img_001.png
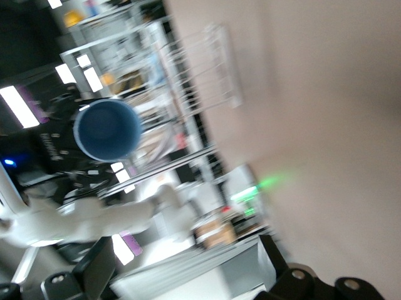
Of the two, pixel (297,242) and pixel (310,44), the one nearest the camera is pixel (310,44).
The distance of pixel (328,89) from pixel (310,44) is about 0.071 m.
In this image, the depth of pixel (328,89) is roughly 0.349 m.
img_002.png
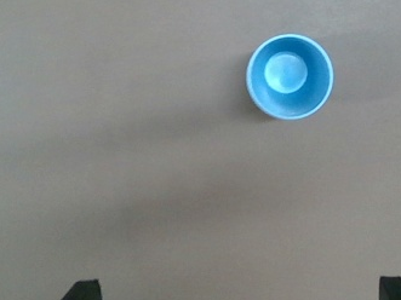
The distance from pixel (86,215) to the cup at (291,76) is 0.294 m.
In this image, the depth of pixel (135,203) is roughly 0.579 m.
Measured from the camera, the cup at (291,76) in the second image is 0.518 m away.
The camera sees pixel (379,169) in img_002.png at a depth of 0.526 m.
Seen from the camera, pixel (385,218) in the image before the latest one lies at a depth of 0.337 m.
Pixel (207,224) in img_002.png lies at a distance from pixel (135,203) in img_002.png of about 0.089 m.
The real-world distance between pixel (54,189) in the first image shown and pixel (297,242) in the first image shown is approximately 0.690 m.
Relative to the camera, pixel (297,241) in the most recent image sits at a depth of 0.559 m.
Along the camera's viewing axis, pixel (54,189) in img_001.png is 0.351 m out.
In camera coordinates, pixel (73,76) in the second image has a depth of 0.558 m.
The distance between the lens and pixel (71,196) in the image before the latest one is 0.367 m.
